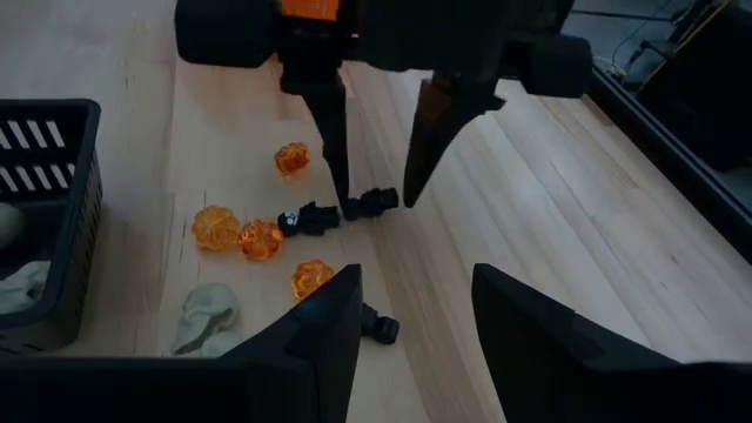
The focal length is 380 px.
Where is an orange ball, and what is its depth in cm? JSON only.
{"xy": [260, 239], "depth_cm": 20.2}
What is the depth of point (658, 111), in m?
2.022
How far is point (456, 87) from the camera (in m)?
0.187
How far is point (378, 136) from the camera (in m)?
0.287
